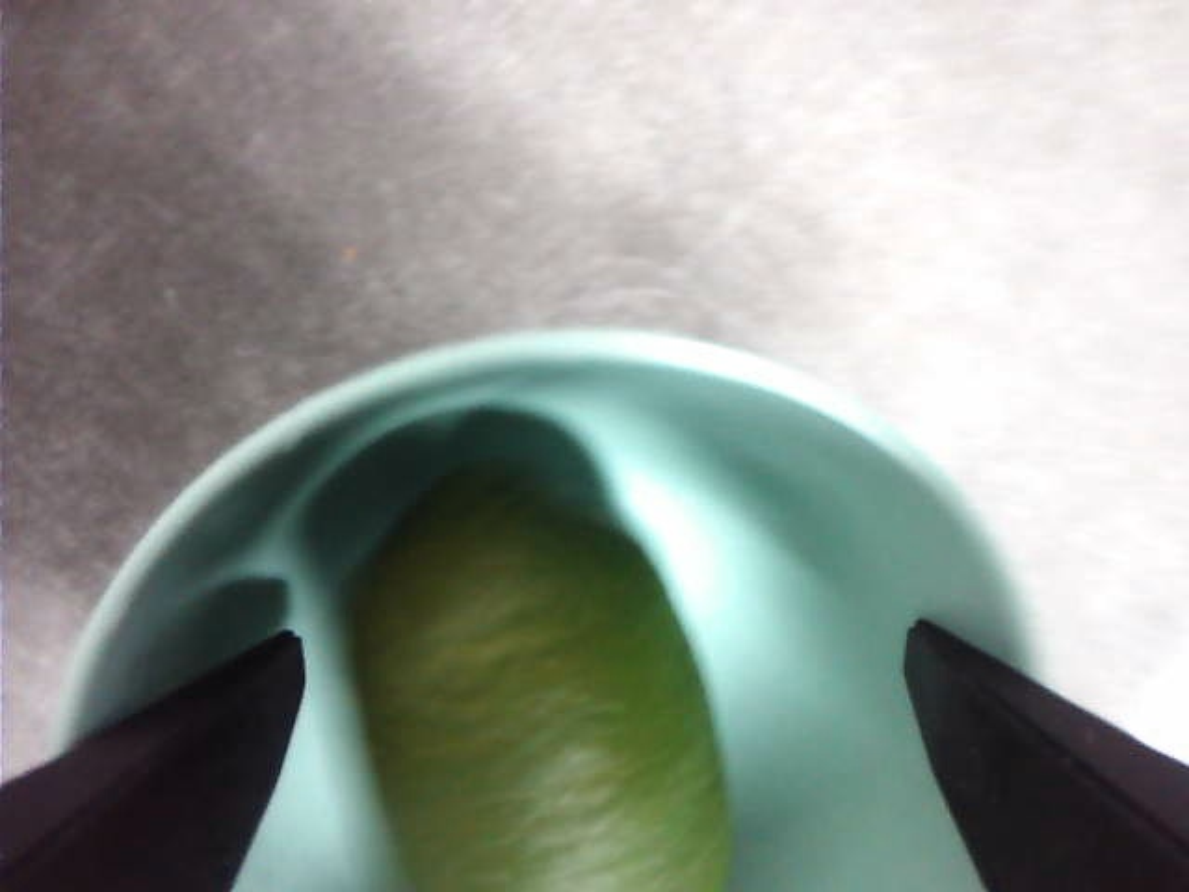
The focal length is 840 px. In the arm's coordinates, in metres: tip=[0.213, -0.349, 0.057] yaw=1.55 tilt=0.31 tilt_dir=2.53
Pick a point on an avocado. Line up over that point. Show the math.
Avocado: pixel (541, 727)
Where the gripper would land: (615, 649)
Error right in the image ≈ -0.012 m
Error up in the image ≈ -0.006 m
Image right, in the arm's axes = (cos(yaw), sin(yaw)) = (cos(1.55), sin(1.55)) = (0.021, 1.000)
Image up, in the arm's axes = (-sin(yaw), cos(yaw)) = (-1.000, 0.021)
Move = error right × image right + error up × image up = -0.012 × (0.021, 1.000) + (-0.006) × (-1.000, 0.021) = (0.006, -0.012) m
Target = tip + move = (0.213, -0.349) + (0.006, -0.012) = (0.219, -0.361) m
Length of the move = √(0.006² + (-0.012)²) = 0.013 m
Lined up before moving (within 0.02 m)? 0.013 < 0.02, so yes
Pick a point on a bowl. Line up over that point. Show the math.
Bowl: pixel (818, 560)
Where the gripper would land: (615, 649)
Error right in the image ≈ 0.040 m
Error up in the image ≈ 0.007 m
Image right, in the arm's axes = (cos(yaw), sin(yaw)) = (cos(1.55), sin(1.55)) = (0.021, 1.000)
Image up, in the arm's axes = (-sin(yaw), cos(yaw)) = (-1.000, 0.021)
Move = error right × image right + error up × image up = 0.040 × (0.021, 1.000) + 0.007 × (-1.000, 0.021) = (-0.006, 0.040) m
Target = tip + move = (0.213, -0.349) + (-0.006, 0.040) = (0.207, -0.309) m
Length of the move = √((-0.006)² + 0.040²) = 0.040 m
Lined up before moving (within 0.02 m)? 0.040 ≥ 0.02, so no
